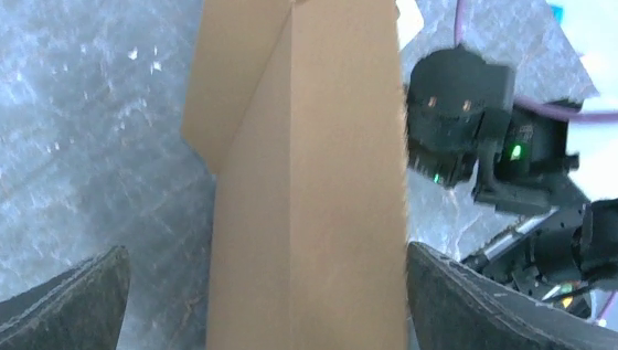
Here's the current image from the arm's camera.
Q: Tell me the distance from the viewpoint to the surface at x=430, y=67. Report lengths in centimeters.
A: 34.2 centimeters
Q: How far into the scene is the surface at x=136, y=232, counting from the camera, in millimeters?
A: 419 millimeters
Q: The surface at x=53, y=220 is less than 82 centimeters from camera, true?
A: yep
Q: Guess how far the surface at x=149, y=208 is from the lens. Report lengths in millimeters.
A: 430 millimeters
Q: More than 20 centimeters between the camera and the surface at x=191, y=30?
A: yep
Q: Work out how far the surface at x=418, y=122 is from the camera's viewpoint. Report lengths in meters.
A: 0.357 meters
